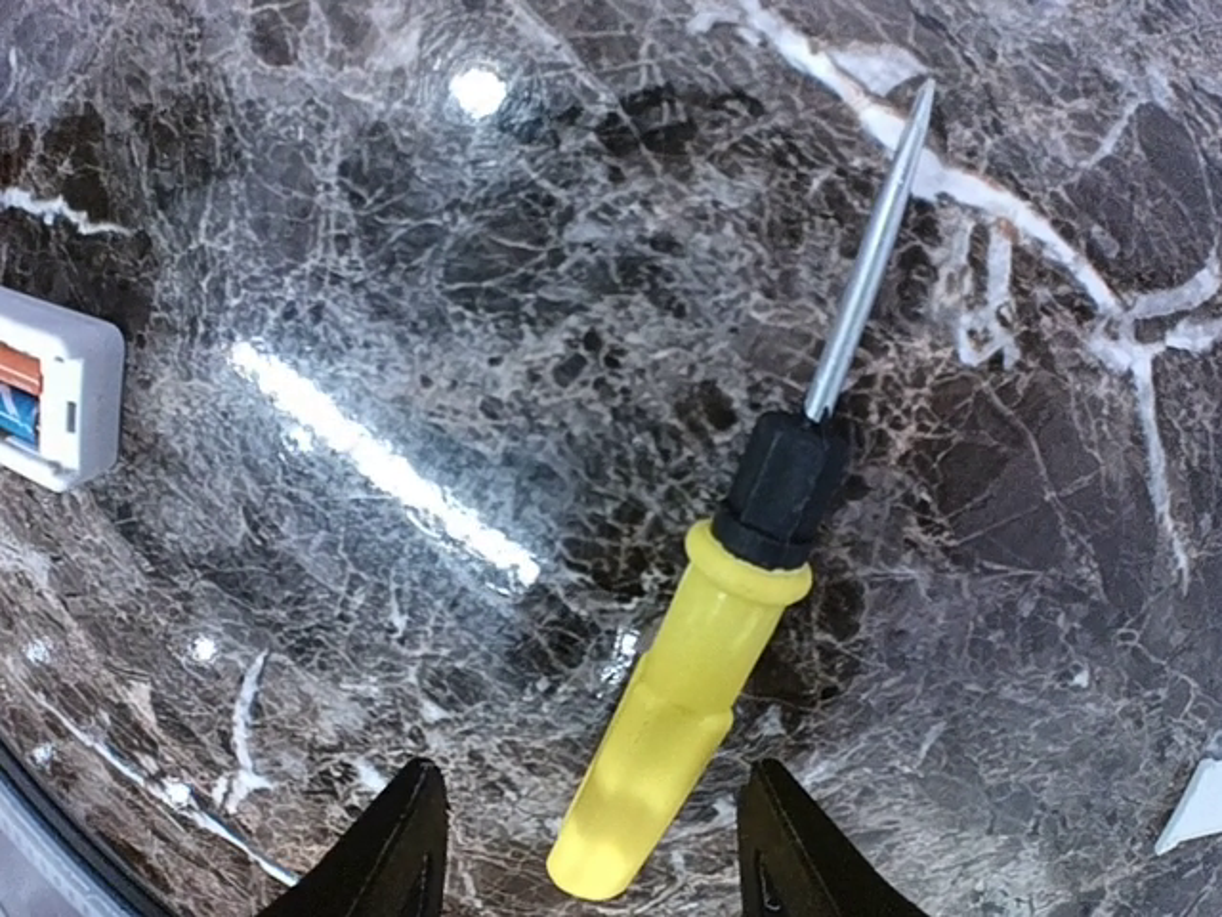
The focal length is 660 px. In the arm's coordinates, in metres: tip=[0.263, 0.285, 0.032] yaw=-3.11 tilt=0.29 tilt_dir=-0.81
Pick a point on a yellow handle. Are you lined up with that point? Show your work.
Yellow handle: at (673, 721)
Where the gripper would land: (600, 775)
Offset right in the picture: about 0.010 m
Offset up in the picture: about 0.013 m
Picture right, in the arm's axes = (cos(yaw), sin(yaw)) = (cos(-3.11), sin(-3.11)) = (-1.000, -0.032)
Picture up, in the arm's axes = (-sin(yaw), cos(yaw)) = (0.032, -1.000)
Move = offset right * picture right + offset up * picture up = 0.010 * (-1.000, -0.032) + 0.013 * (0.032, -1.000) = (-0.010, -0.013) m
New position = tip + move = (0.263, 0.285) + (-0.010, -0.013) = (0.253, 0.272) m
Length of the move = sqrt((-0.010)^2 + (-0.013)^2) = 0.016 m
Lined up (within 0.02 m)? 0.016 < 0.02, so yes
